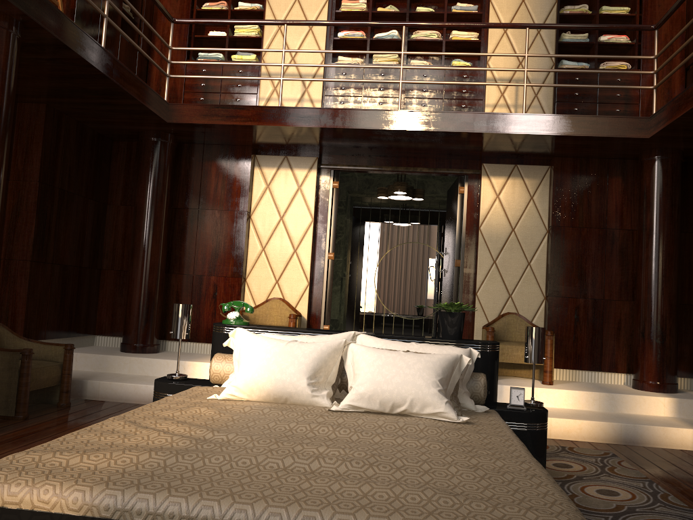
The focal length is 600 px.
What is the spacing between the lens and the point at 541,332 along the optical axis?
2.96 meters

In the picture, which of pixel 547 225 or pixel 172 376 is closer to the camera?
pixel 172 376

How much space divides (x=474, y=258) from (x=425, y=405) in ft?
10.8

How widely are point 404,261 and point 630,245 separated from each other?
9.15 ft

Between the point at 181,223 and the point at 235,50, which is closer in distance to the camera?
the point at 235,50

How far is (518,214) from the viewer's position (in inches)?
210

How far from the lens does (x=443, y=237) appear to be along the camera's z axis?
7.29 metres

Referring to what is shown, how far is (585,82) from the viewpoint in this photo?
213 inches

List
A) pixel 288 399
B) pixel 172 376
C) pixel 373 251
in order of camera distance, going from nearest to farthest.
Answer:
pixel 288 399, pixel 172 376, pixel 373 251

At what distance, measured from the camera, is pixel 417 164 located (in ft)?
18.3

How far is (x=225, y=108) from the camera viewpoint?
16.1 ft

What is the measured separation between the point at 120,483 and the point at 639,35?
6059 millimetres

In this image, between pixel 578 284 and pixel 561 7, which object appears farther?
pixel 561 7

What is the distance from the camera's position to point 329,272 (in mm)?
5633

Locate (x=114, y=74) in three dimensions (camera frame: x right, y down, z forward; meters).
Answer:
(-1.57, -1.25, 4.04)

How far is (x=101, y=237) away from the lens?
218 inches

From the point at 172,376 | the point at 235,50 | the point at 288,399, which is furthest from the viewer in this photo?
the point at 235,50

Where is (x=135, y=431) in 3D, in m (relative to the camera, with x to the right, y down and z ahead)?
(-0.65, 0.52, 1.84)

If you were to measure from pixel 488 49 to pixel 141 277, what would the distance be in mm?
3708

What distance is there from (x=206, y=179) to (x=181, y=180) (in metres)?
0.24

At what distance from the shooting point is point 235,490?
1.37 metres

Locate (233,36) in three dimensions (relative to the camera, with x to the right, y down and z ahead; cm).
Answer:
(-111, -219, 587)

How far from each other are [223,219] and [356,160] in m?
1.35
